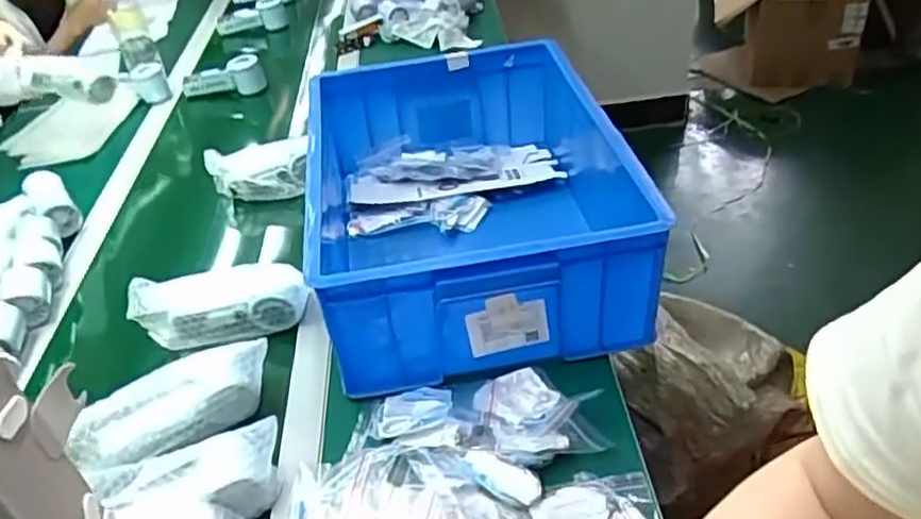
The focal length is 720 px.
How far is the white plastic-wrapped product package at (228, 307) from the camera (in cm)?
84.7
